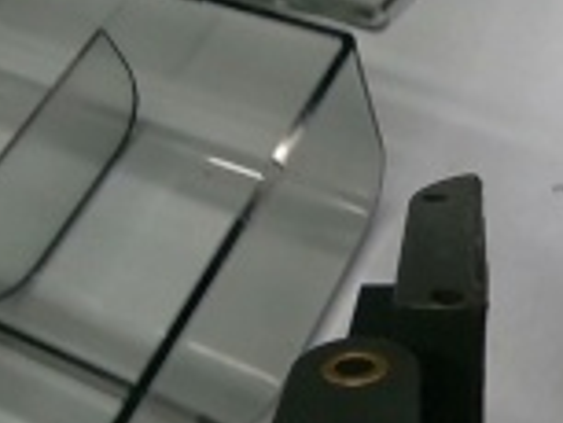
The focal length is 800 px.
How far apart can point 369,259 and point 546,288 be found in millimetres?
35

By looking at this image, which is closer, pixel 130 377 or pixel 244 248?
pixel 244 248

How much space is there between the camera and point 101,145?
18.9 centimetres

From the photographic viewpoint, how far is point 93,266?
17.4cm

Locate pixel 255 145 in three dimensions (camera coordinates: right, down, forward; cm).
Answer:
(-0.5, -1.4, 17.9)

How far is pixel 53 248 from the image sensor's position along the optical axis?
179 mm

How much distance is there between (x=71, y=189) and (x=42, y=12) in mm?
56

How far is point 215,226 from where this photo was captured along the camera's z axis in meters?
0.171

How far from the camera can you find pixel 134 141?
0.614ft

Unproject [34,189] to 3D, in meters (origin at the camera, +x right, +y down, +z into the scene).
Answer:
(-0.051, -0.005, 0.188)

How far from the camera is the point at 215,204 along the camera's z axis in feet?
0.570

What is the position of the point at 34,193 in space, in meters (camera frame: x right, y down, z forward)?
(-0.051, -0.004, 0.188)

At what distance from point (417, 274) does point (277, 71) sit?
0.378 feet

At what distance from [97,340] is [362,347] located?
0.336 feet

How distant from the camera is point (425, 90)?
17.4cm

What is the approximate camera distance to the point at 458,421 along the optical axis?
0.233 ft

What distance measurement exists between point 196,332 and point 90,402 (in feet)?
0.177

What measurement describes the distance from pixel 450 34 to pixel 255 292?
8.5cm

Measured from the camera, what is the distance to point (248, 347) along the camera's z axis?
0.435ft
